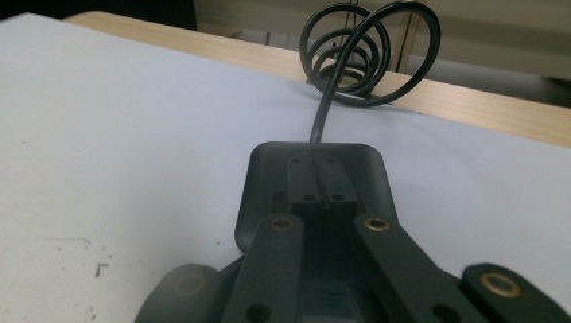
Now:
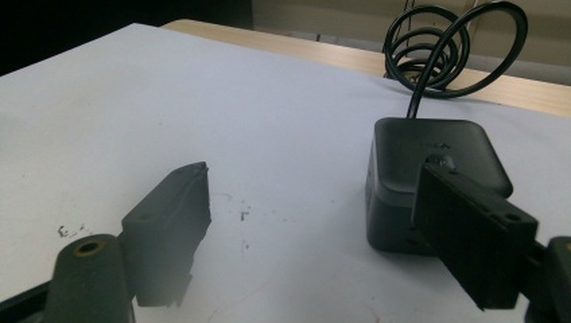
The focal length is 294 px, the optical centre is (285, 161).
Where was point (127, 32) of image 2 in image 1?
[15, 25]
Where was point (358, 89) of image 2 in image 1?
[273, 96]
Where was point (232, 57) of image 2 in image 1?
[137, 57]
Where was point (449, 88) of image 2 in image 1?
[374, 93]
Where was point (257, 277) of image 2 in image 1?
out of view
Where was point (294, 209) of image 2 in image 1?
[167, 256]
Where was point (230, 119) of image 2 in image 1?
[116, 135]
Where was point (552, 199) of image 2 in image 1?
[466, 227]
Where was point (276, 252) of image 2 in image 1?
[131, 322]
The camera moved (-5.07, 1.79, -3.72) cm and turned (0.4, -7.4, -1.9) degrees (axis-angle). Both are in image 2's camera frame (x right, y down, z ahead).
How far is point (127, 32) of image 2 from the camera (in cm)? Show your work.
In image 1: (15, 25)
Lens distortion: small
Corrected for the turn = (15, 25) rotated by (-0.4, 7.4, 1.9) degrees = (83, 33)
Shift in x = 83 - 127 = -44 px
Pixels from centre = 83 - 285 = -202 px
Depth = (focal length * move right - pixels from centre * move ahead) / shift = (294 * (-5.07) - (-202) * (-3.72)) / (-44) = (-1490.58 - 751.44) / (-44) = -2242.02 / (-44) = 51.0 cm
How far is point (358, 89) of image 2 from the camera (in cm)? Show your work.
In image 1: (273, 96)
Lens distortion: small
Corrected for the turn = (273, 96) rotated by (-0.4, 7.4, 1.9) degrees = (313, 98)
Shift in x = 313 - 358 = -45 px
Pixels from centre = 313 - 285 = 28 px
Depth = (focal length * move right - pixels from centre * move ahead) / shift = (294 * (-5.07) - 28 * (-3.72)) / (-45) = (-1490.58 - (-104.16)) / (-45) = -1386.42 / (-45) = 30.8 cm
